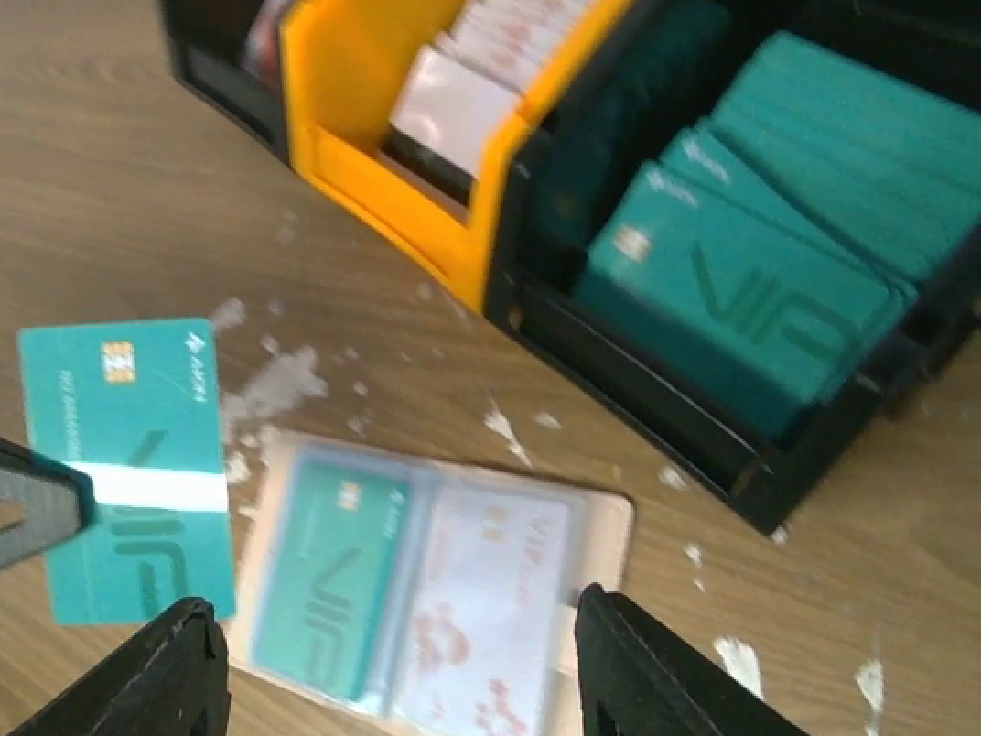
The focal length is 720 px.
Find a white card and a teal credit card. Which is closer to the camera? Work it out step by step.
White card: at (478, 652), depth ~ 25.2 cm
Teal credit card: at (344, 524), depth ~ 29.1 cm
Depths: 25.2 < 29.1
Closer to the camera: white card
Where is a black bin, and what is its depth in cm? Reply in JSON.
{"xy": [897, 10], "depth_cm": 24.3}
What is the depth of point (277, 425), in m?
0.332
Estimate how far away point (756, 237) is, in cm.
22.4
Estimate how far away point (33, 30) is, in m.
0.532
